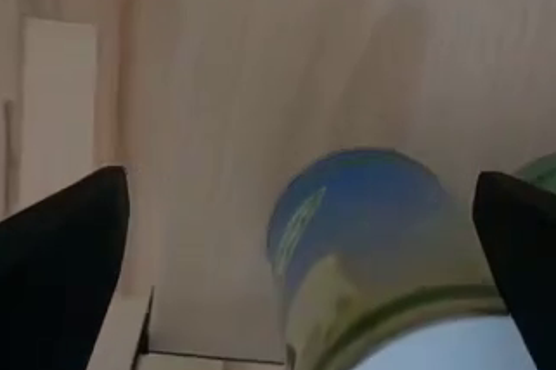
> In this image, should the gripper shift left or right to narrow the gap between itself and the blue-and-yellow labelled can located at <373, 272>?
right
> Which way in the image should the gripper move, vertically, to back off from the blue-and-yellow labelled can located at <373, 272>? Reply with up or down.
up
